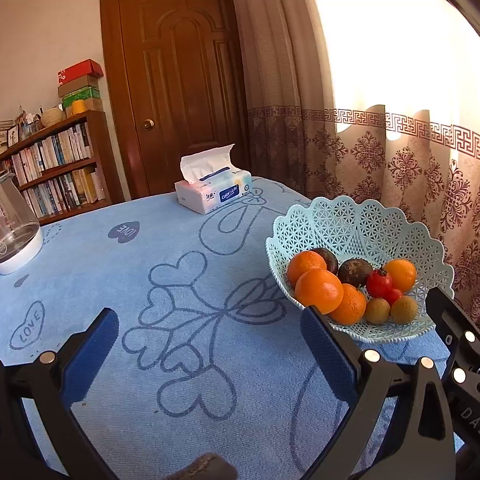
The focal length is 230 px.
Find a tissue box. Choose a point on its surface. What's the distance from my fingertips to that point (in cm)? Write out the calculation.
Where the fingertips would meet: pixel (208, 303), depth ≈ 13.1 cm
Tissue box: pixel (225, 185), depth ≈ 40.3 cm
Ahead = object depth - fingertip depth = 40.3 - 13.1 = 27.2 cm
Right of the fingertips ≈ 2.9 cm
Down from the fingertips ≈ -14.0 cm
Total distance = √(ahead² + right² + down²) = √(27.2² + 2.9² + (-14.0)²) = 30.7 cm
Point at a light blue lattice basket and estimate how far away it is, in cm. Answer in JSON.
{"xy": [372, 232], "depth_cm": 24.7}
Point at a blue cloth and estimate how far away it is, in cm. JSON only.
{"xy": [210, 365], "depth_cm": 16.8}
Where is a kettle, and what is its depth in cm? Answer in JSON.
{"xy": [15, 219], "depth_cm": 32.0}
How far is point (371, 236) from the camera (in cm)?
24.8
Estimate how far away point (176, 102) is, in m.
1.137
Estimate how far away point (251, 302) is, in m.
0.221
